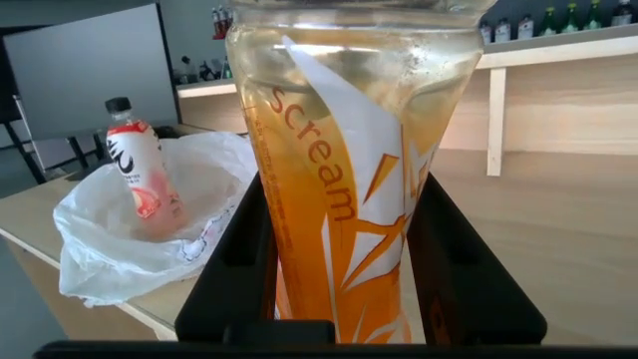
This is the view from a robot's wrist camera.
Which lies at a shorter distance from the camera: point 480,115 or point 555,87?
That's point 555,87.
What depth would a depth sensor at the camera report for point 74,233? No need to be exact.
Point 74,233 sits about 42 cm away.
Along the viewing direction, how far away is the bag @ 131,248? No need to be exact.
It's roughly 42 cm from the lens.
depth from camera for point 480,258
No need to be exact.
The depth is 8 cm.
Depth check: which is nearer the camera, point 92,257 or point 142,18?
The closer one is point 92,257.
Point 555,87 to the bag @ 131,248, how far? No need to be exact.
63 cm or so.
How far do you reckon point 103,95 is from point 480,258? No need to be exact.
Roughly 100 cm in a straight line.
is point 103,95 further away than 60 cm from cam
Yes.
